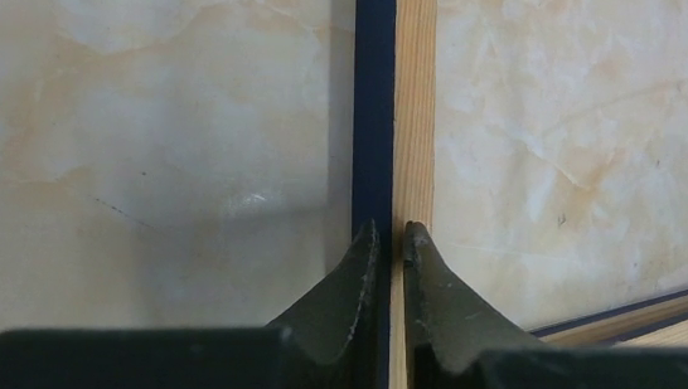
Question: Estimate, in the real 3D scene, the distance from the point at (315, 300) to the point at (575, 330). Roughly is fine.
Answer: 17 cm

Question: Estimate, in the real 3D scene, the distance from the point at (606, 14) to the point at (463, 213). Roughly is fine.
Answer: 13 cm

Question: Estimate, in the real 3D scene, the distance from the point at (427, 169) to the point at (373, 151). Roughly is fine.
Answer: 2 cm

Question: I want to know how far the point at (373, 151) is from the camera. Roughly is fine.
Answer: 16 cm

